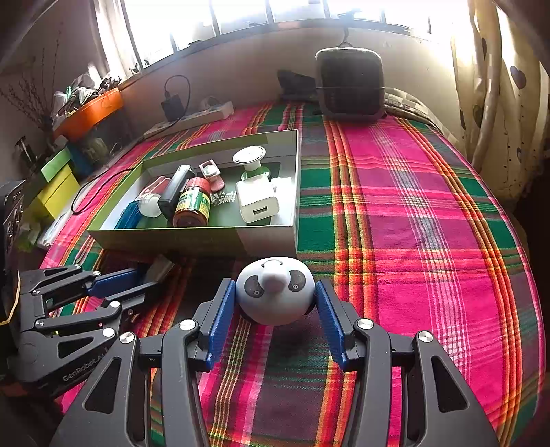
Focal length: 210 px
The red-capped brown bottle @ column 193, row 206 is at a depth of 17 centimeters.
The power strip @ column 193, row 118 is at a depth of 43 centimeters.
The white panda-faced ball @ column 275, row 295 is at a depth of 11 centimeters.
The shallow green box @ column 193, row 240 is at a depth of 16 centimeters.
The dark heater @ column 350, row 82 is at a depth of 26 centimeters.
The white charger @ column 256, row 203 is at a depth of 17 centimeters.
